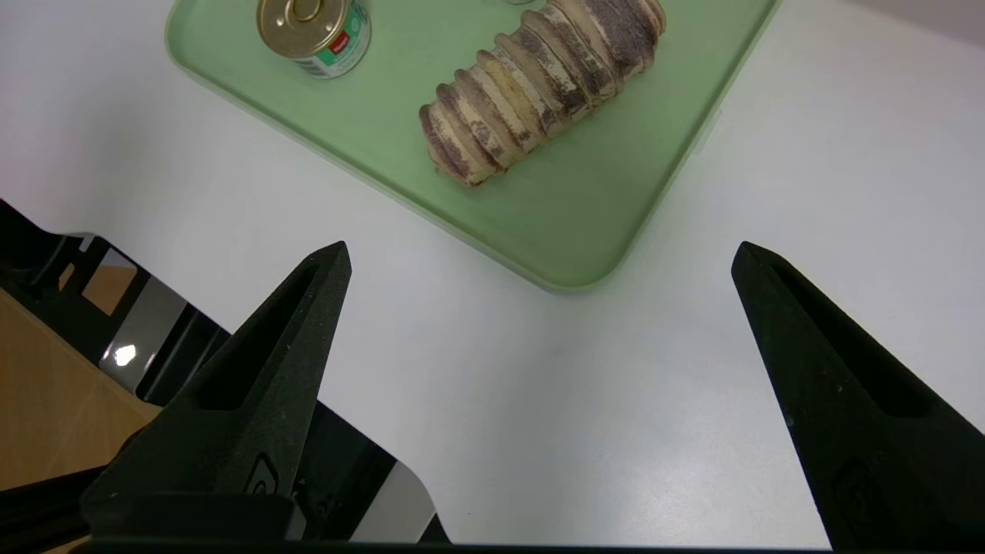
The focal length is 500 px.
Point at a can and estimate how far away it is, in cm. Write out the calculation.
Location: (312, 29)
Edges: (262, 39), (369, 39)
Apparent span = 369 − 262 = 107 px
Actual span ≈ 6.8 cm
Depth = focal length × actual span / apparent span = 500 × 6.8 / 107 = 31.8 cm
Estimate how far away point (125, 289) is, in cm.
50.6
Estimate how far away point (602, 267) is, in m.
0.30
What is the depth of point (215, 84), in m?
0.37
